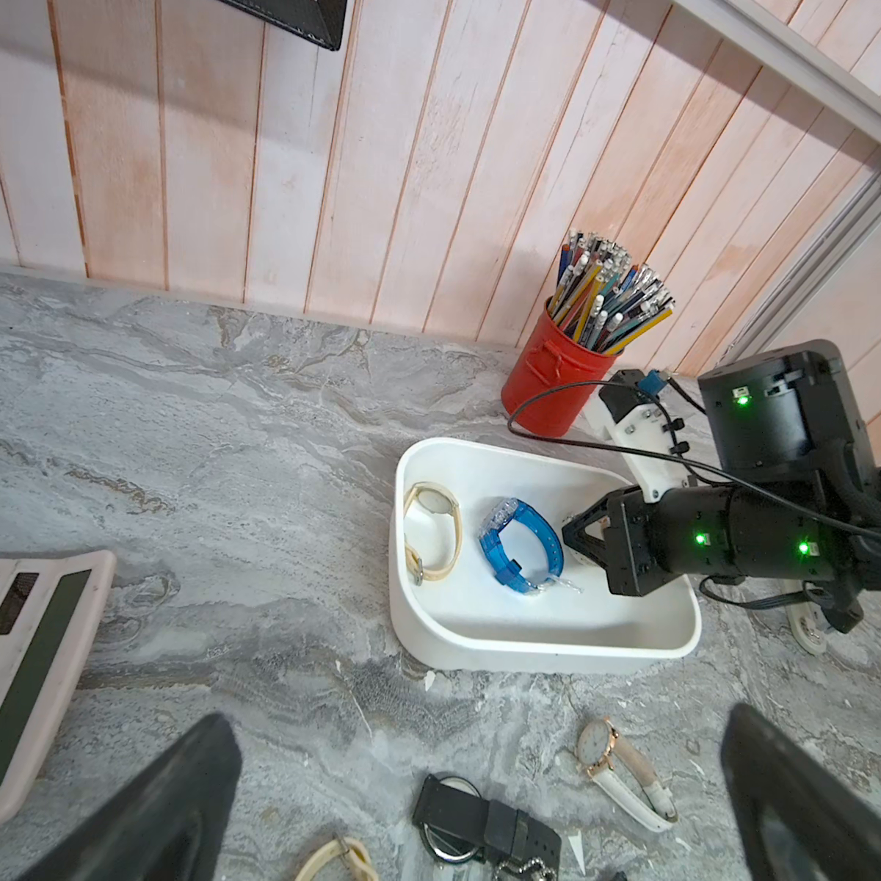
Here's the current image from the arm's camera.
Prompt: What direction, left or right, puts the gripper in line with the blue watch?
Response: Right, that's it.

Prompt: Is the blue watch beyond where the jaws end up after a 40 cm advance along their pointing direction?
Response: No.

